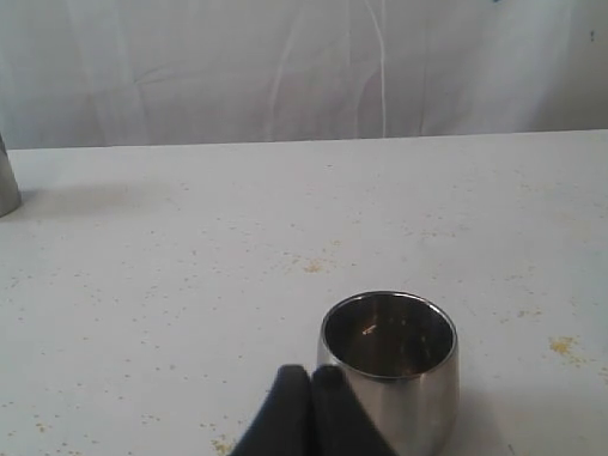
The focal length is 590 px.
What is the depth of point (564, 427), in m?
0.327
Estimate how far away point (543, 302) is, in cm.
42.4
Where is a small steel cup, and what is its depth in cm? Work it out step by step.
Pixel: (393, 342)
Edge pixels: (347, 298), (454, 421)
Size in pixels = √((454 − 347)² + (421 − 298)²) = 163 px
Actual size ≈ 8.4 cm
Depth = focal length × actual size ÷ size in pixels = 590 × 8.4 ÷ 163 = 30.4 cm
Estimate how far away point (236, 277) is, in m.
0.465
